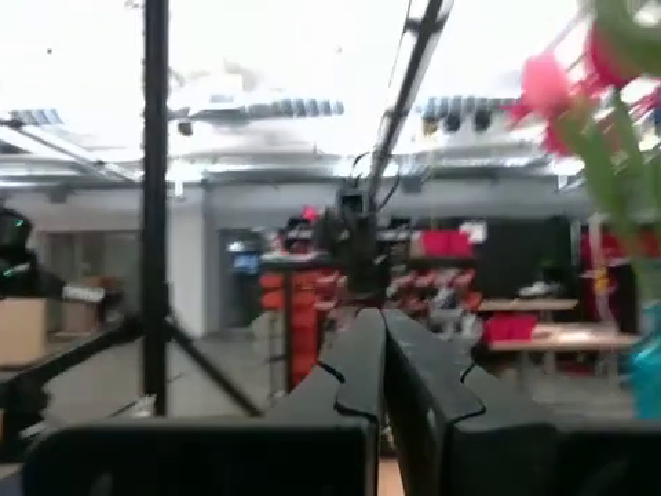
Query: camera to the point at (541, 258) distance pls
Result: approximately 495.4 cm
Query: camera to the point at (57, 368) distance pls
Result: approximately 85.0 cm
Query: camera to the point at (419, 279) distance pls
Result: approximately 238.7 cm
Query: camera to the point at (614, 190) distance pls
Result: approximately 33.4 cm
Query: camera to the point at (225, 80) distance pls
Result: approximately 406.5 cm
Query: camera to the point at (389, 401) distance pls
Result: approximately 9.1 cm
